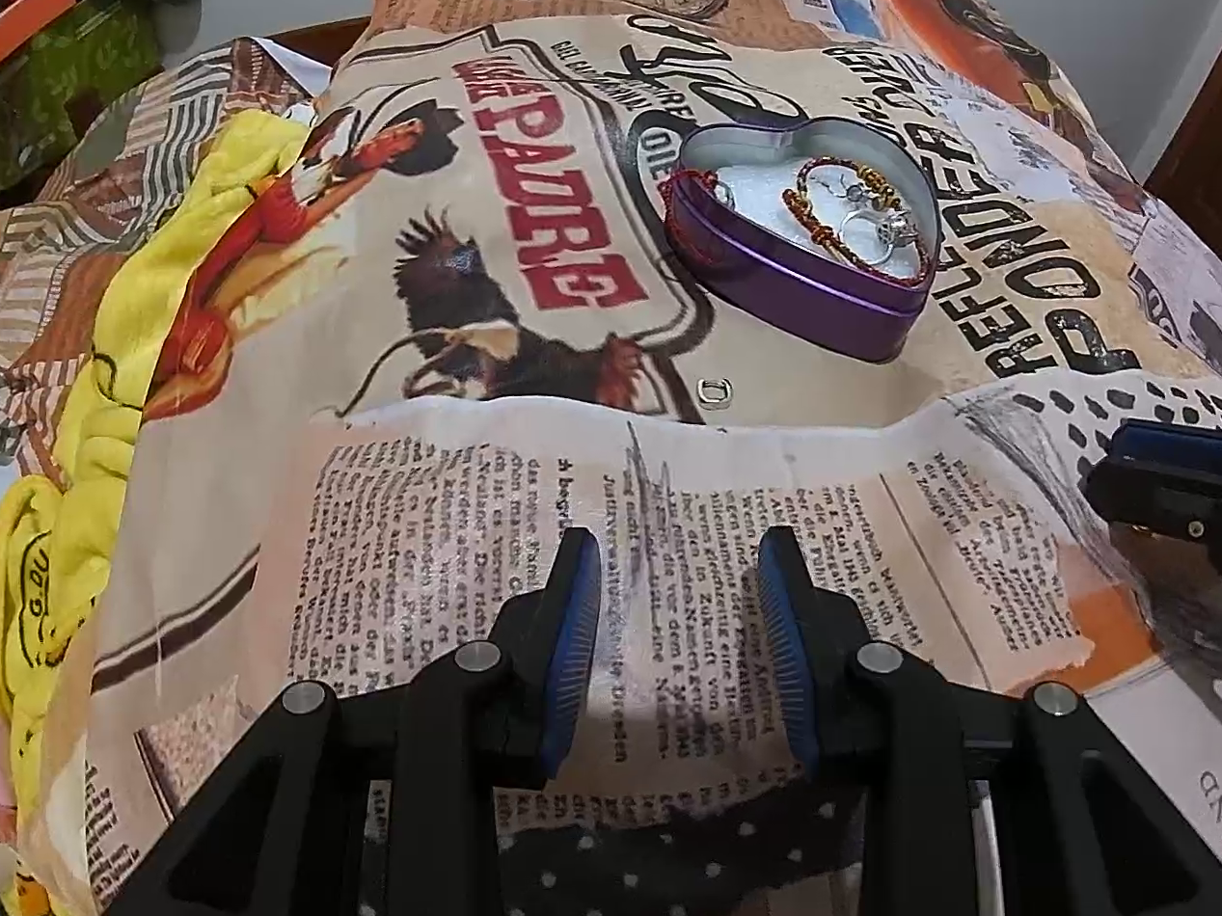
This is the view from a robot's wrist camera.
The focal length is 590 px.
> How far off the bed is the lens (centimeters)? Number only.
12.7
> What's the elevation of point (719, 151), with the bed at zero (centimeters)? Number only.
2.3
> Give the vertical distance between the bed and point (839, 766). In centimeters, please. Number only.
5.1
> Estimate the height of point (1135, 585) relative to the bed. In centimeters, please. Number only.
3.0
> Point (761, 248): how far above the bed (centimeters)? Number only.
1.9
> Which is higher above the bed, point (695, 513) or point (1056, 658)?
point (1056, 658)
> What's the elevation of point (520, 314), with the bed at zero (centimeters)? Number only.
0.0
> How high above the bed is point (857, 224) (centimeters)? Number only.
2.1
